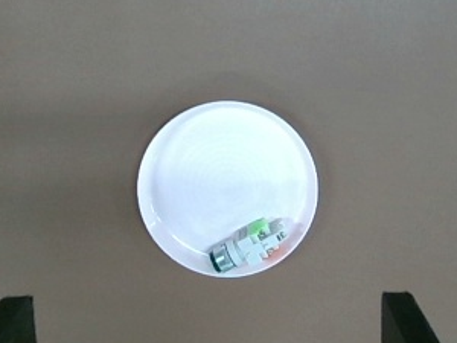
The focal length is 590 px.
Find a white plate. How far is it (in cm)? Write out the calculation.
Position in the image: (229, 165)
Opposite edges: (165, 127), (290, 252)
Apparent size = √((290 − 165)² + (252 − 127)²) = 177 px
Real size ≈ 18.1 cm
Distance from the camera = focal length × real size / apparent size = 590 × 18.1 / 177 = 60.3 cm
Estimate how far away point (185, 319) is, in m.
0.634
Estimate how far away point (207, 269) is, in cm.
61.1
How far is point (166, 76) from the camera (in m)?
0.607
